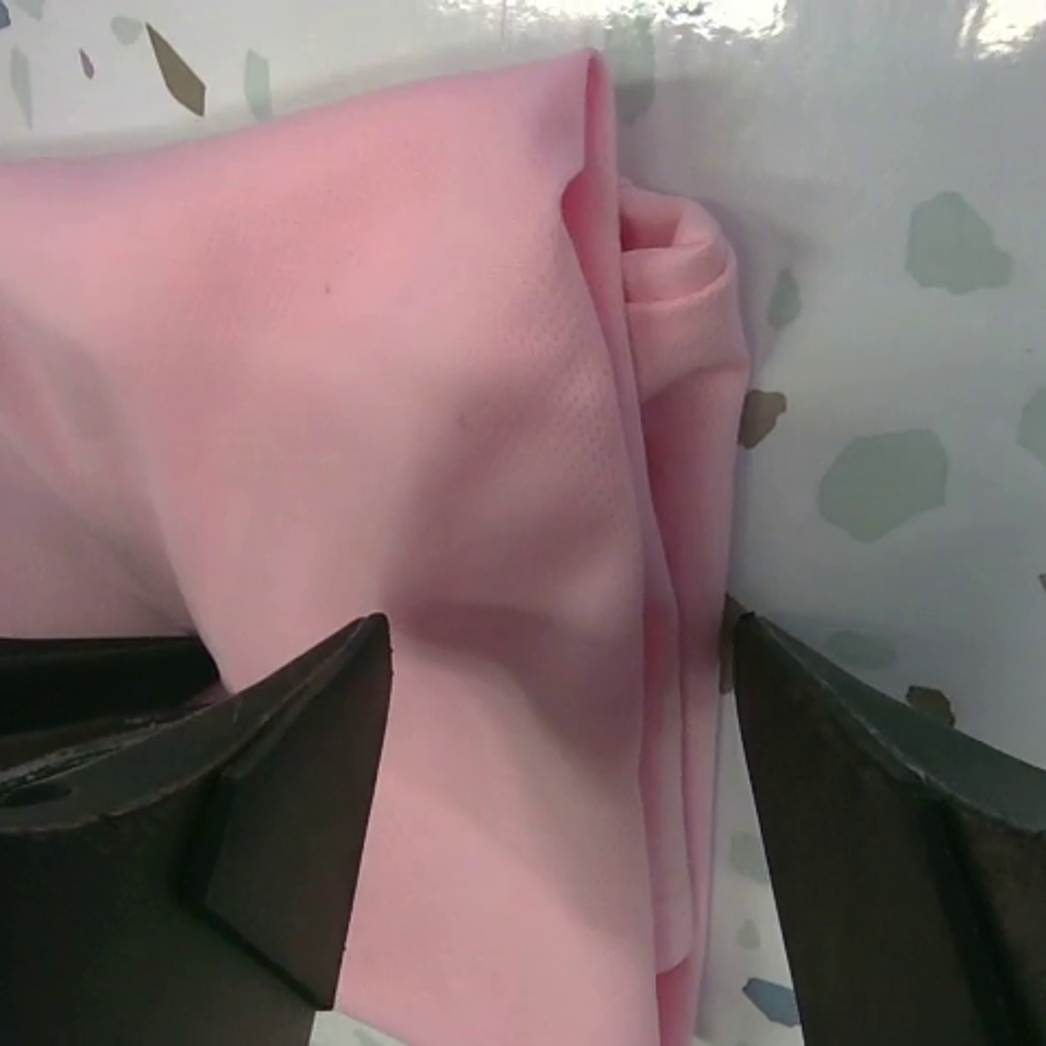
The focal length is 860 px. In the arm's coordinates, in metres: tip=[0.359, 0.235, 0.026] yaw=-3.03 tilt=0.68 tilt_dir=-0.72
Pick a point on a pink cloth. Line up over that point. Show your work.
Pink cloth: pixel (262, 386)
Spot straight below the gripper: (560, 639)
Error right in the image ≈ -0.057 m
Error up in the image ≈ 0.040 m
Image right, in the arm's axes = (cos(yaw), sin(yaw)) = (cos(-3.03), sin(-3.03)) = (-0.994, -0.111)
Image up, in the arm's axes = (-sin(yaw), cos(yaw)) = (0.111, -0.994)
Move = error right × image right + error up × image up = -0.057 × (-0.994, -0.111) + 0.040 × (0.111, -0.994) = (0.061, -0.033) m
Goal = tip + move = (0.359, 0.235) + (0.061, -0.033) = (0.420, 0.202) m
Distance to move = √(0.061² + (-0.033)²) = 0.069 m
Lined up already (within 0.02 m)? 0.069 ≥ 0.02, so no
